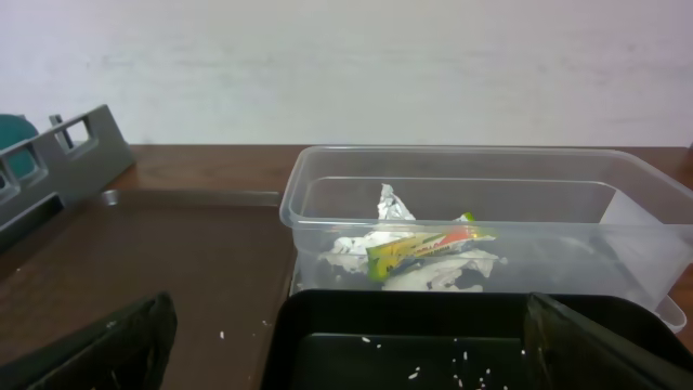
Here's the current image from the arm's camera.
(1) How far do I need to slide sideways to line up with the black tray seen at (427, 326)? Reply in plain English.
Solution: Approximately 2.5 in right.
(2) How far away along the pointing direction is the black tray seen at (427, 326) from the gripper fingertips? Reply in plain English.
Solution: 5.4 in or so.
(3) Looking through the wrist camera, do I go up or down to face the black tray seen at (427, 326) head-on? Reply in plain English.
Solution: The answer is down.
